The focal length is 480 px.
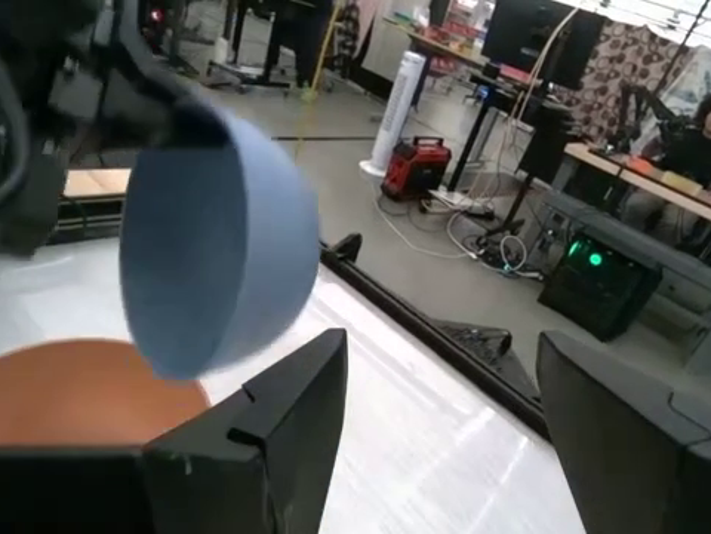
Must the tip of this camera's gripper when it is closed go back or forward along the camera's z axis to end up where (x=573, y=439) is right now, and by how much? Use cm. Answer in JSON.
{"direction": "back", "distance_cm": 2.4}

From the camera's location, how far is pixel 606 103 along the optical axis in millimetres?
3121

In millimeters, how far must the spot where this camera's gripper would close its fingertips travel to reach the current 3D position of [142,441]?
343

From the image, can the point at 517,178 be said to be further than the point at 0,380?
Yes

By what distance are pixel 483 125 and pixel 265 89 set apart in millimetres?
2054

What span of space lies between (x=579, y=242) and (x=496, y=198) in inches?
42.79

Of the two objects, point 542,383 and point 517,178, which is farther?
point 517,178

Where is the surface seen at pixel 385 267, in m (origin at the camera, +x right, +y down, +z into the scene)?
(0.165, 0.004, 2.555)

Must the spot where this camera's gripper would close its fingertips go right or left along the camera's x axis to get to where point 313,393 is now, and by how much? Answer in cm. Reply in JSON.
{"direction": "left", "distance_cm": 2.6}

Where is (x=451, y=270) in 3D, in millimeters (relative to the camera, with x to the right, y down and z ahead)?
(546, 21, 2724)

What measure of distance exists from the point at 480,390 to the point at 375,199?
284.7 cm

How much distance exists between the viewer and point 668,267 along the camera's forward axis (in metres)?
2.409

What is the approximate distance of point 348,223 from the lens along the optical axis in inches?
114.43

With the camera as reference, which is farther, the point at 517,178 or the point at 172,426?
the point at 517,178

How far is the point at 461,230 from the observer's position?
328.1cm

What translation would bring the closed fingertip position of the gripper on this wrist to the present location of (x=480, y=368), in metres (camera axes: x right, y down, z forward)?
(0.139, 0.109, 0.492)

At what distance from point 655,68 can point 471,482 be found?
351.9cm

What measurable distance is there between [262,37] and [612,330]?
3.695 metres

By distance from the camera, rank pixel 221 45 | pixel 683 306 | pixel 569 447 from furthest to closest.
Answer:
1. pixel 221 45
2. pixel 683 306
3. pixel 569 447

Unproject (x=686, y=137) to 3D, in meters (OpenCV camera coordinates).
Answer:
(1.933, -0.758, 2.666)

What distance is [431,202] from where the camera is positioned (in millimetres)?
3543

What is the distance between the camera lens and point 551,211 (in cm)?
288.3

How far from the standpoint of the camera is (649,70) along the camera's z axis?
3.046 metres

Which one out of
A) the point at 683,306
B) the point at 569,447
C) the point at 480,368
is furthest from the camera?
the point at 683,306

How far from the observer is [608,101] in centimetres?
312.1

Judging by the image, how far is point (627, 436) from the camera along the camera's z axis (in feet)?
0.221

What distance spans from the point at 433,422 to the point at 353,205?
2.706 metres
